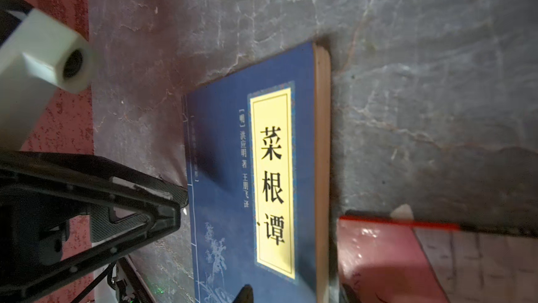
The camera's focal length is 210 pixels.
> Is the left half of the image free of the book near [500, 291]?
yes
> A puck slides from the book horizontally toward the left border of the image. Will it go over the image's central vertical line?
yes
